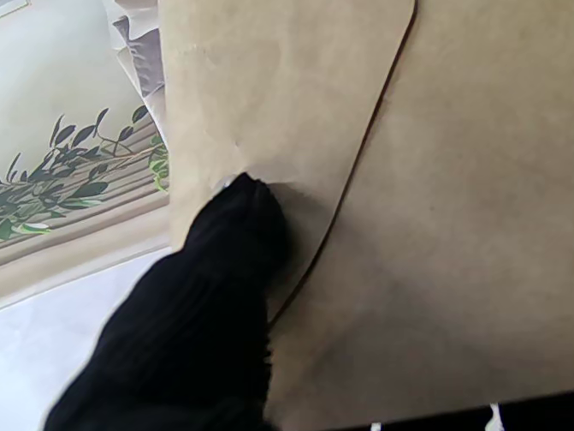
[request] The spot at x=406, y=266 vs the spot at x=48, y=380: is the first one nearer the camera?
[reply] yes
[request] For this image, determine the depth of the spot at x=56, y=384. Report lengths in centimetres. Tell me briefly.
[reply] 52.7 cm, roughly.
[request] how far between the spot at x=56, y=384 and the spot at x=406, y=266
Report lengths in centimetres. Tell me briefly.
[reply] They're about 53.3 cm apart.
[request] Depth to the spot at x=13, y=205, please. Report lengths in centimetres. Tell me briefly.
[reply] Close to 74.3 cm.
